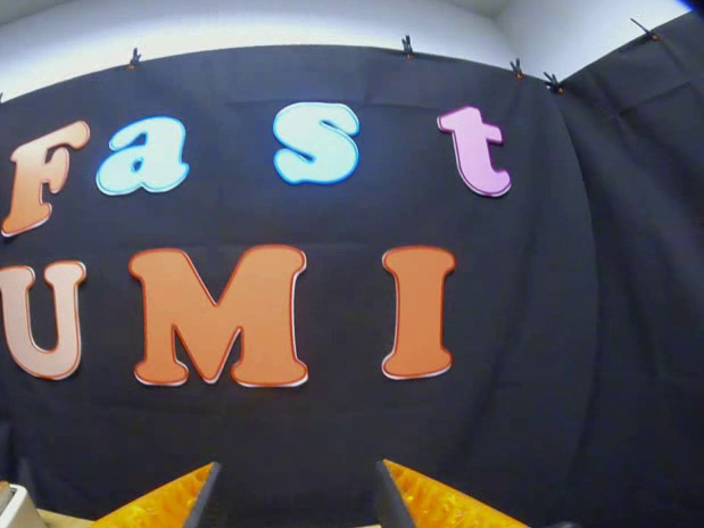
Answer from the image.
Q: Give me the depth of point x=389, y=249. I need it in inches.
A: 30.3 inches.
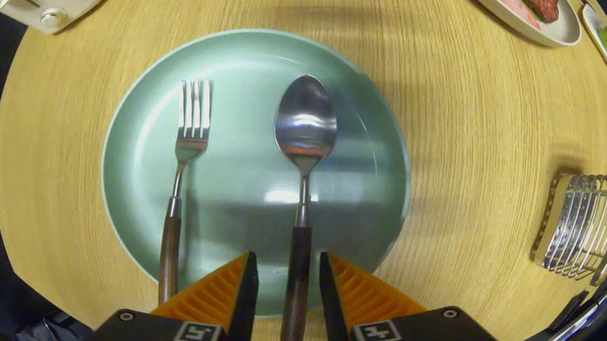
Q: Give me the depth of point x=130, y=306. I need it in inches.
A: 8.1 inches.
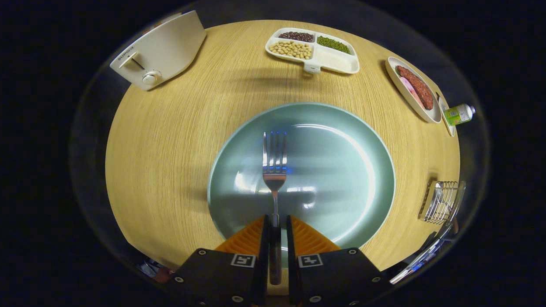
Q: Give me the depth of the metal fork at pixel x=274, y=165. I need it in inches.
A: 5.8 inches.
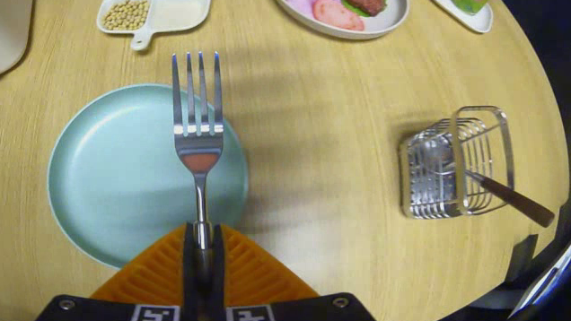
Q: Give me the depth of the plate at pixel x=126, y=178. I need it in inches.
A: 10.7 inches.
